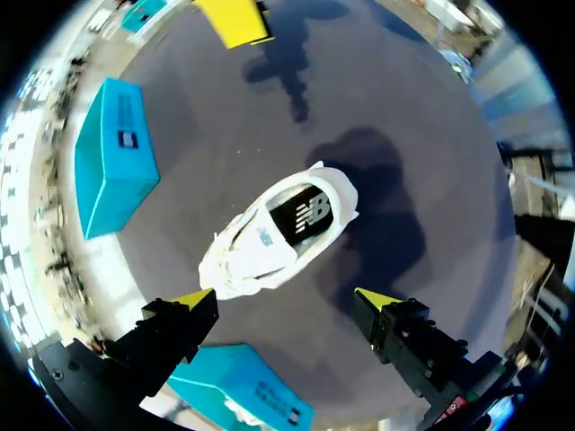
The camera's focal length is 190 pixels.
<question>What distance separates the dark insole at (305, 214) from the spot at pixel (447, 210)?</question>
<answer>9.2 inches</answer>
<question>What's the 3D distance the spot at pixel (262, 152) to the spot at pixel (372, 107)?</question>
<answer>7.3 inches</answer>
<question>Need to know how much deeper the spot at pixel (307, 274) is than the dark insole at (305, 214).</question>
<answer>2.1 inches</answer>
